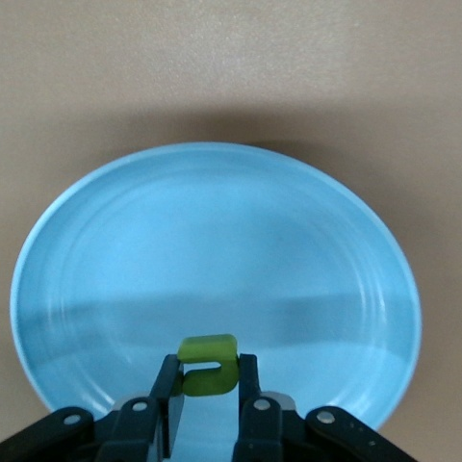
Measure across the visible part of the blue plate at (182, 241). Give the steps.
Physical size ≈ 18.1 cm
Opposite edges: (14, 275), (415, 289)
Size in pixels = √((415 - 14)² + (289 - 275)²) = 401 px
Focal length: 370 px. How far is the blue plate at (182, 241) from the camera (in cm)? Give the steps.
Depth = focal length × physical size / size in pixels = 370 × 18.1 / 401 = 16.7 cm
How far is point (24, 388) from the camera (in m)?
0.226
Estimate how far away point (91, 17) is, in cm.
15.4
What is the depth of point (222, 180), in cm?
16.7
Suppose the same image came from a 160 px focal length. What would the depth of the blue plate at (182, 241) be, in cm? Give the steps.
Depth = focal length × physical size / size in pixels = 160 × 18.1 / 401 = 7.2 cm
